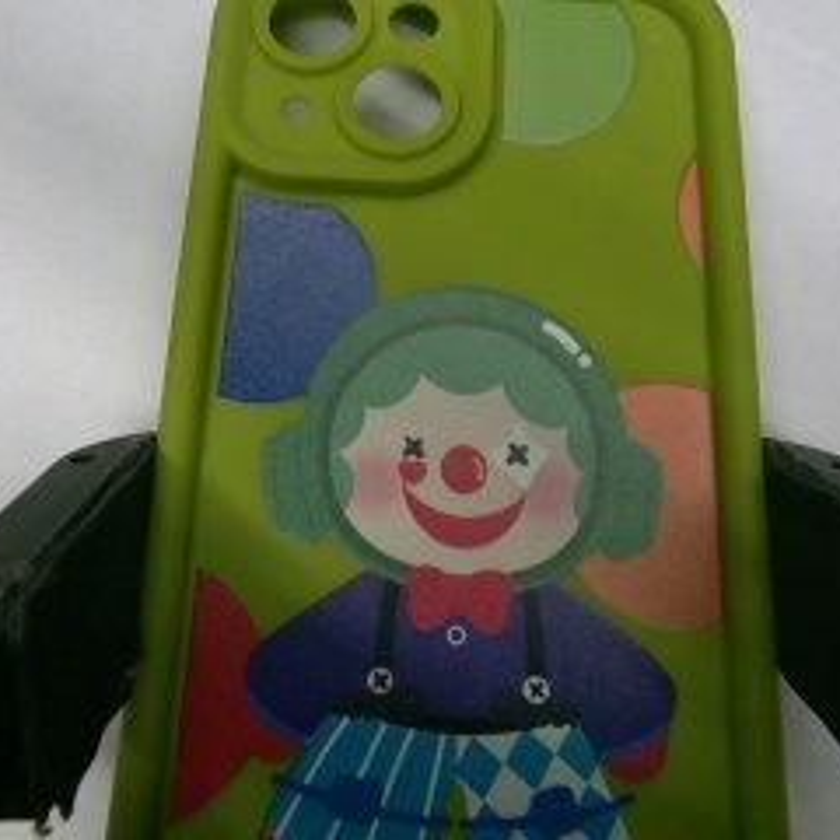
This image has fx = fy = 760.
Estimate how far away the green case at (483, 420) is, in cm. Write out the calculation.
Real size ≈ 6.5 cm
Endpoints: (162, 420), (757, 420)
Size in pixels = 757 − 162 = 595 px
Distance = focal length × real size / size in pixels = 760 × 6.5 / 595 = 8.3 cm
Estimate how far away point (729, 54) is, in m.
0.095
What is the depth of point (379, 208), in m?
0.091
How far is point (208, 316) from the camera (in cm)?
8.7
